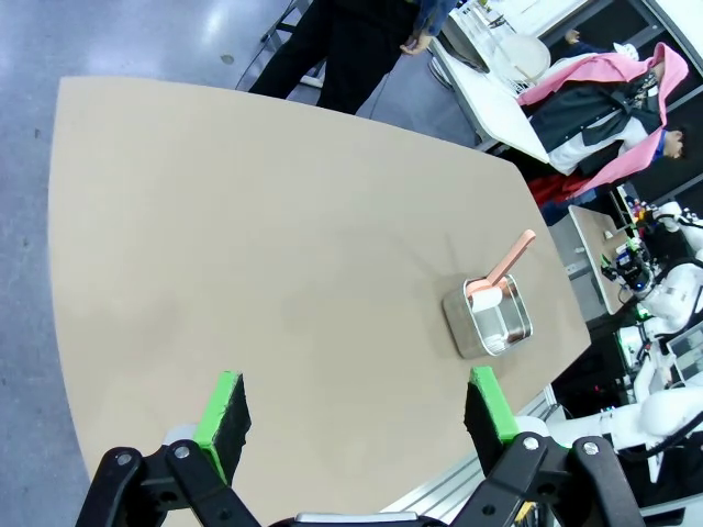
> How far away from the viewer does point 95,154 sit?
Roughly 367 mm.
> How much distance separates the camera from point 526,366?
Maybe 715 mm.
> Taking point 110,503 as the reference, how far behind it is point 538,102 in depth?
Point 538,102 sits 1628 mm further back.
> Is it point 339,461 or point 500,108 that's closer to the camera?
Point 339,461.
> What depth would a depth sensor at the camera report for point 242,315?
It's roughly 411 mm from the lens.
